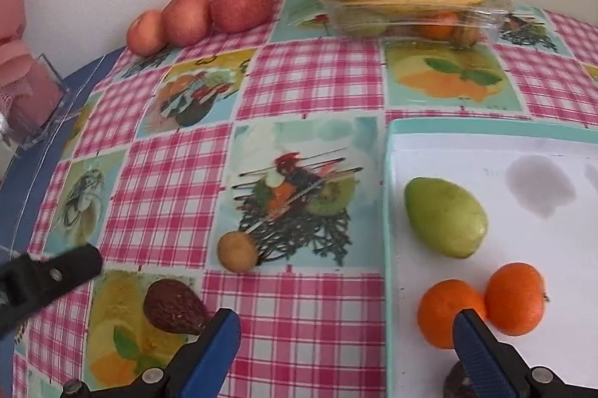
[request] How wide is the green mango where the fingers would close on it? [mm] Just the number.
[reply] 48
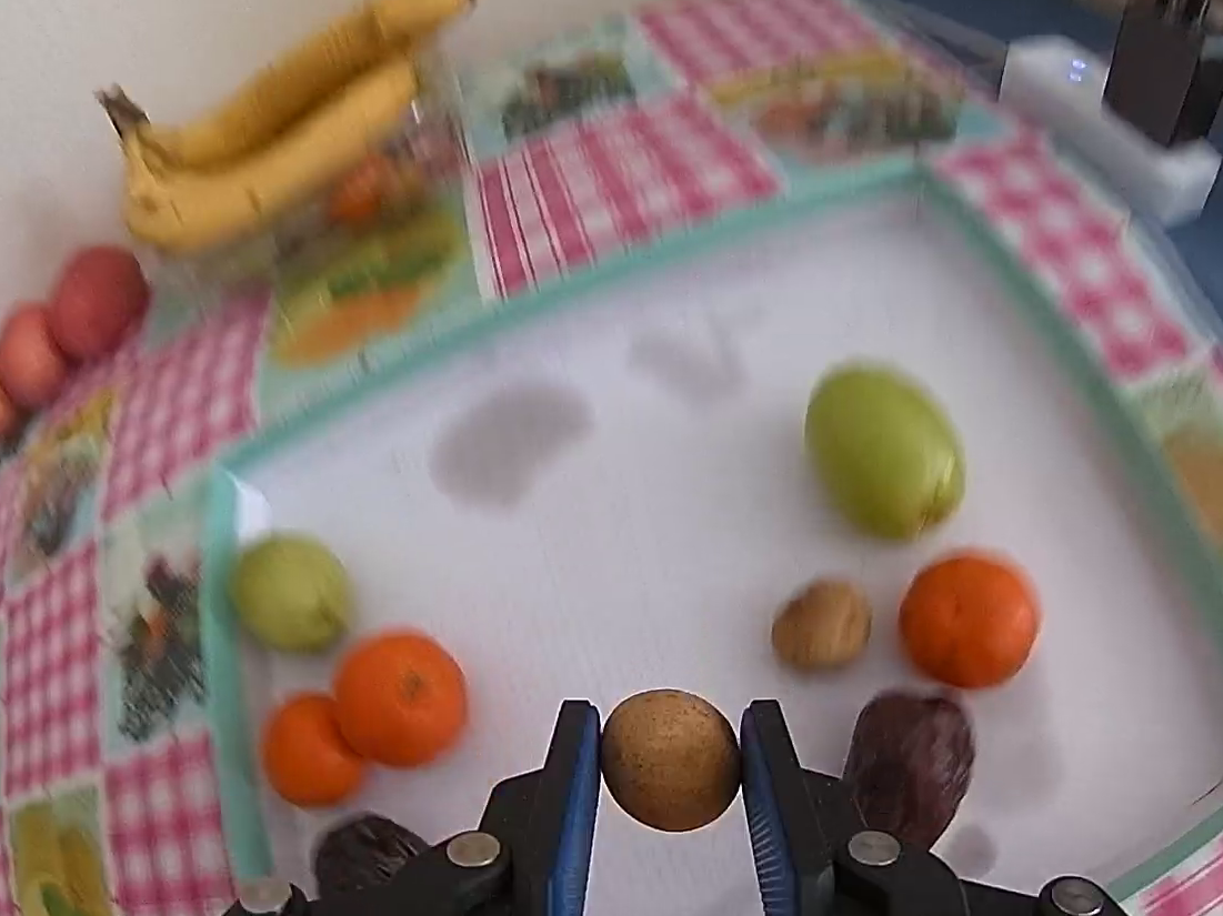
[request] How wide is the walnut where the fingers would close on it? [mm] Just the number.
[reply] 25
